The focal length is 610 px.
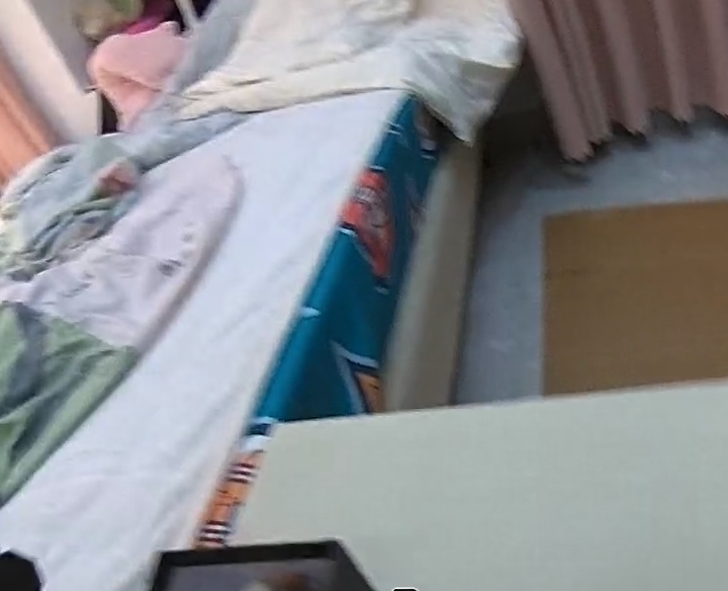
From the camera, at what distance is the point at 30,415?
21.58 inches

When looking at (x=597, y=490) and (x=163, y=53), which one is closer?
(x=597, y=490)

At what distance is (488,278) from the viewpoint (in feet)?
4.150

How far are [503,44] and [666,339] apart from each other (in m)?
0.707

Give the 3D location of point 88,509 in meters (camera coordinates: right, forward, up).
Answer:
(-0.218, 0.422, -0.158)

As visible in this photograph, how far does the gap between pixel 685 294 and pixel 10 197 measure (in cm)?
144.4

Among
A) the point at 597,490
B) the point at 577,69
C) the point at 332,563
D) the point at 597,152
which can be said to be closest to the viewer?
the point at 332,563

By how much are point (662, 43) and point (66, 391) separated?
152.5 cm

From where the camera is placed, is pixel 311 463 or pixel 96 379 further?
pixel 96 379

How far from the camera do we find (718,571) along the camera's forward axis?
0.734ft

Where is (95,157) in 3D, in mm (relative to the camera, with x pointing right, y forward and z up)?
(-526, 1128, 303)

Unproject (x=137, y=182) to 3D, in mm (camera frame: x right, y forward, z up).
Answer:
(-451, 1177, 250)

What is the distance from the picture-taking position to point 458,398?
1.016 m

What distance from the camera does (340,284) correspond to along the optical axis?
1.957 ft

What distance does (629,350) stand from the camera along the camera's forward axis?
96.2cm

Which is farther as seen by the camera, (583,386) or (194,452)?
(583,386)

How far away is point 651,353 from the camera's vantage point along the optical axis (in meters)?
0.938

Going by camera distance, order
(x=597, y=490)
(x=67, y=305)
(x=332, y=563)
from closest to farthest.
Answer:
(x=332, y=563) < (x=597, y=490) < (x=67, y=305)

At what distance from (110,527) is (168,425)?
0.325ft

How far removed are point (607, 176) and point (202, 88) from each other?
100.4 centimetres

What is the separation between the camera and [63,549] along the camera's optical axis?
39.4 centimetres

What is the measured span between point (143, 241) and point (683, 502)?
2.489ft

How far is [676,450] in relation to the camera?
0.286 meters
